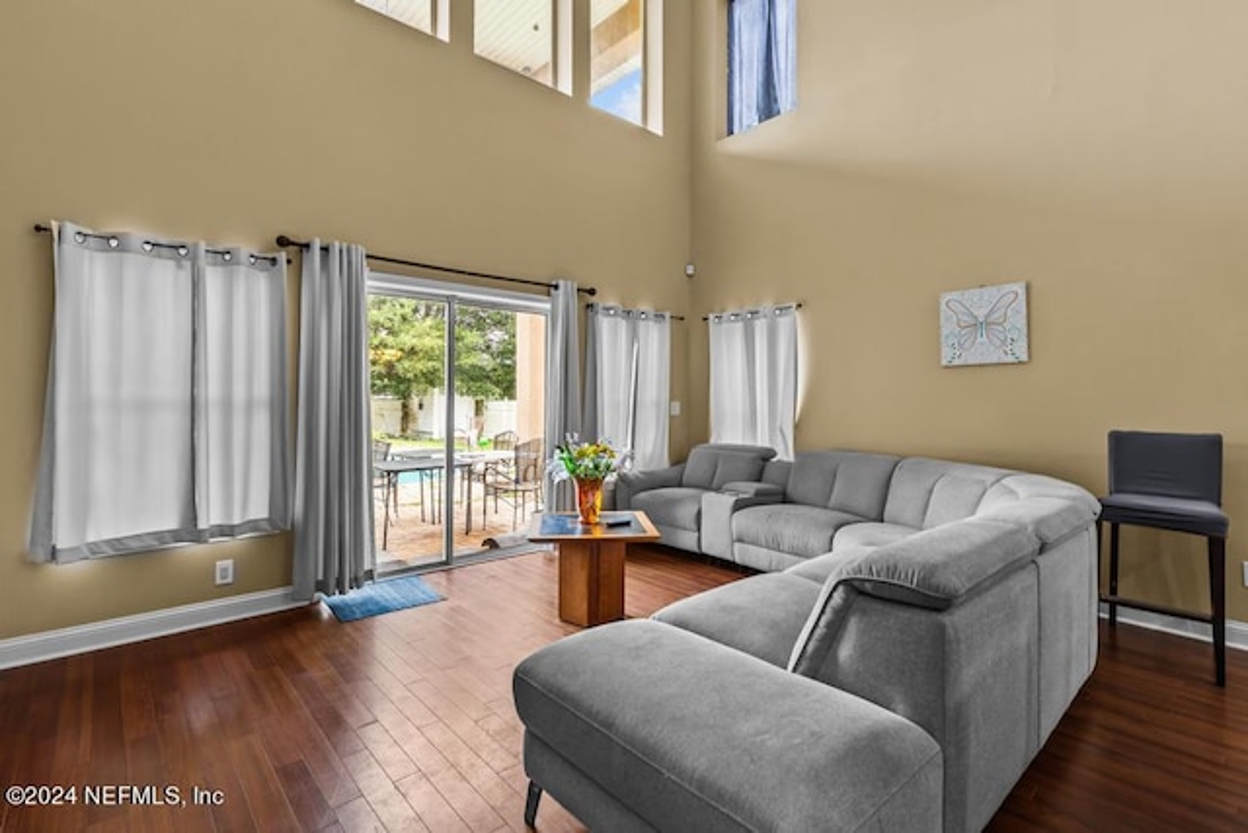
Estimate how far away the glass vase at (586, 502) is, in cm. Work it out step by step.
Edge pixels: (588, 478), (588, 526)
True size ~ 29.1 cm
Apparent size = 526 - 478 = 48 px
Focal length ~ 600 px
Distance = focal length * true size / apparent size = 600 * 29.1 / 48 = 363.8 cm
